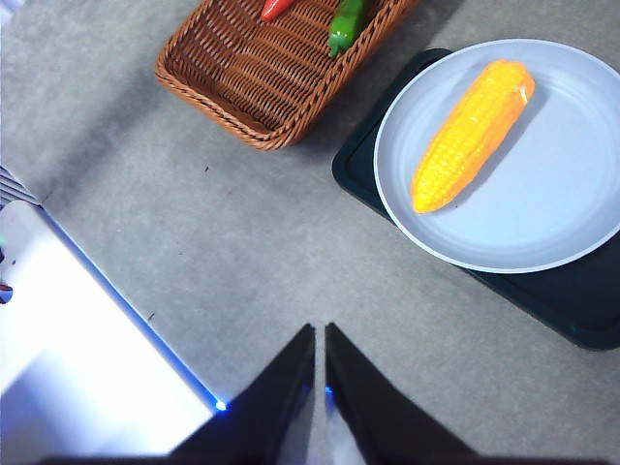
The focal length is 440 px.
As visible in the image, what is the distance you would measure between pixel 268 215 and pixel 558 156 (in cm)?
25.0

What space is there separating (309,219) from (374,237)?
64 mm

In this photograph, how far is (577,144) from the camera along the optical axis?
1.121 feet

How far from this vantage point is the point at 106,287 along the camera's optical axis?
44.2 cm

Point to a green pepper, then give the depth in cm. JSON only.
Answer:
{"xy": [346, 23], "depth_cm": 40.8}

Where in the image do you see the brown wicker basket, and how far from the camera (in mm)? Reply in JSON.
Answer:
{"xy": [253, 78], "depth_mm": 464}

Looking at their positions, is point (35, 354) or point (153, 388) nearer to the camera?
point (153, 388)

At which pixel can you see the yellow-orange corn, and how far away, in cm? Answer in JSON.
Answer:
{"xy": [472, 134], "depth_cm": 32.8}

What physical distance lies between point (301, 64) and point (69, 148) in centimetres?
30.5

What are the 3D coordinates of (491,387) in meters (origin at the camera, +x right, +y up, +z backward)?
(0.124, -0.112, -0.312)

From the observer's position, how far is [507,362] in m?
0.315

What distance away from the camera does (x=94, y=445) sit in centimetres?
38.3

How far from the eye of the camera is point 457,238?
1.145 feet

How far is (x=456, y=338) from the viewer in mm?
330

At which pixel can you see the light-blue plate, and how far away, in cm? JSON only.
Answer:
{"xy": [542, 203], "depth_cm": 33.6}

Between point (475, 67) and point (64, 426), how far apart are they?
1.592ft

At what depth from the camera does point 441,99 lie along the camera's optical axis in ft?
1.264

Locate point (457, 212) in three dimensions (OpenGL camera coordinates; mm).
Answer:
(114, 15, -356)

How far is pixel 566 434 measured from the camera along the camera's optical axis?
0.290 meters

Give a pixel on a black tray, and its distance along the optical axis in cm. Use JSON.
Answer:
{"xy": [581, 301], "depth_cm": 30.8}

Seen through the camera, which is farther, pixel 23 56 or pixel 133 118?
pixel 23 56

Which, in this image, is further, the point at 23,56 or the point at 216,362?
the point at 23,56
